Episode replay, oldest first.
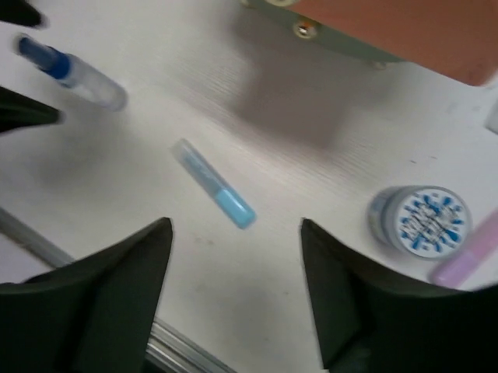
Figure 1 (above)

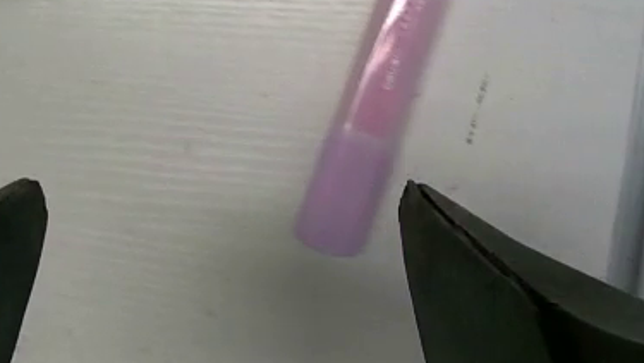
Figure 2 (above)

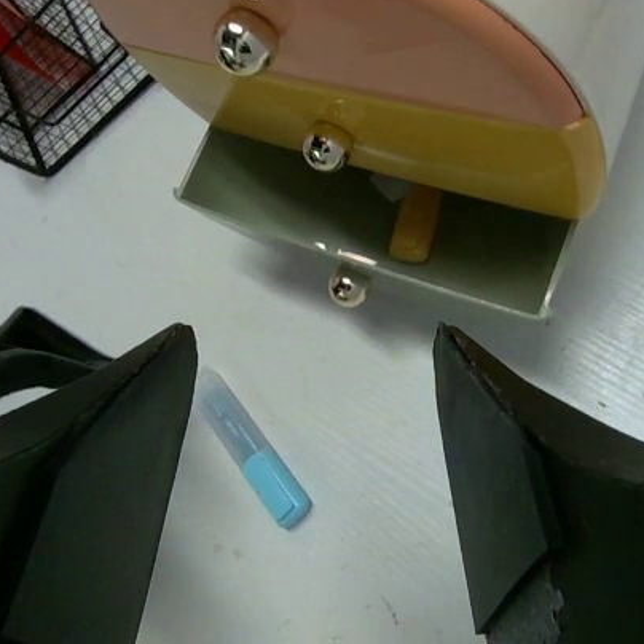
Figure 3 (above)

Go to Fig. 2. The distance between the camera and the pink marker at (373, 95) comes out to two hundred thirty-nine millimetres.
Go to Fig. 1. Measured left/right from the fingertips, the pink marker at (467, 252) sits two hundred twenty-eight millimetres to the right.
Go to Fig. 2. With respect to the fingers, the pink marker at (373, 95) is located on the right.
